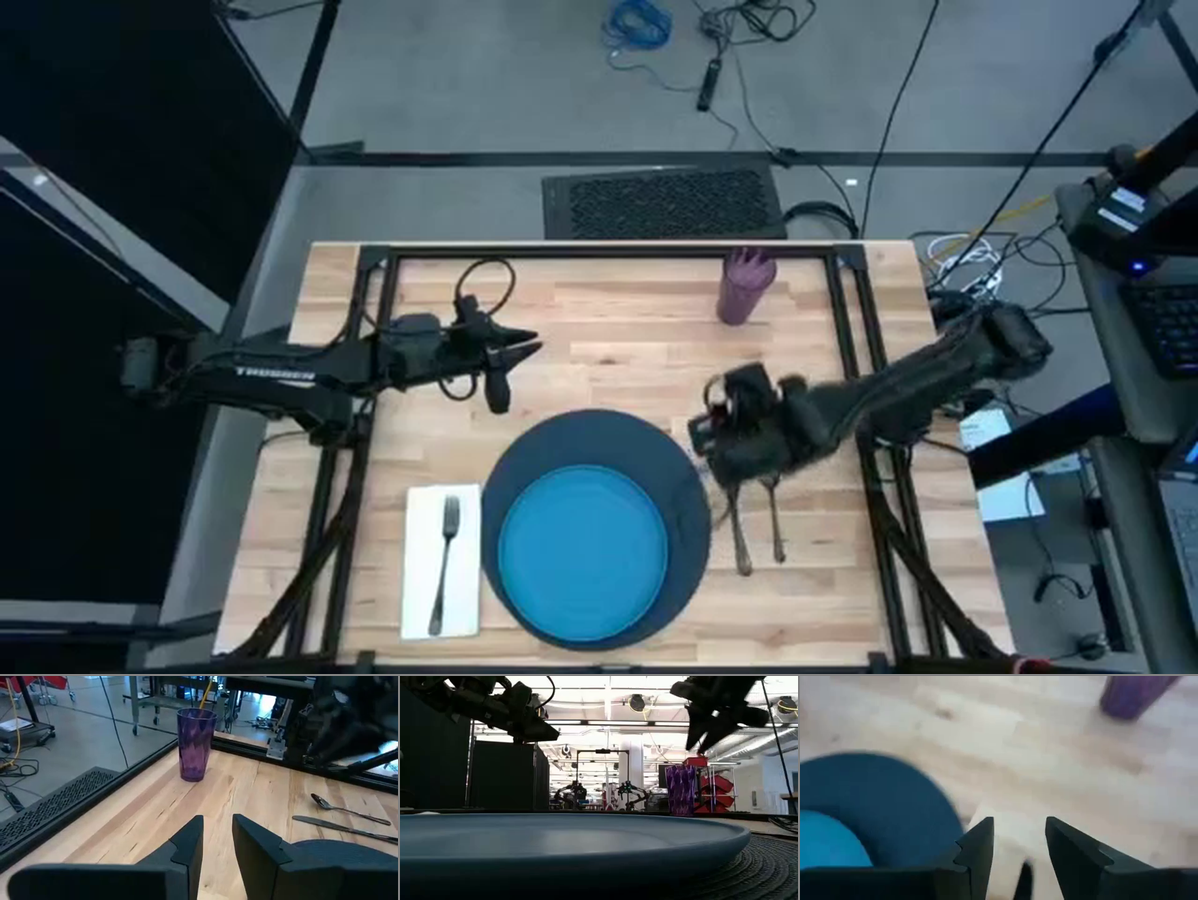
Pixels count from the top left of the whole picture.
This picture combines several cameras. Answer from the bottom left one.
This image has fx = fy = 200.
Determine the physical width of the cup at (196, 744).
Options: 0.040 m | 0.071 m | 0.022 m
0.071 m
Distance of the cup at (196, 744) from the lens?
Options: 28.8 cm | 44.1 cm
44.1 cm
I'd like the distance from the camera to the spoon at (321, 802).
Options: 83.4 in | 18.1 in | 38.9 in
18.1 in
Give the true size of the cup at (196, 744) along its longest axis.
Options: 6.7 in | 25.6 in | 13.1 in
6.7 in
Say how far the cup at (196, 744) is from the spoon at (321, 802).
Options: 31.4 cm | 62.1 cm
31.4 cm
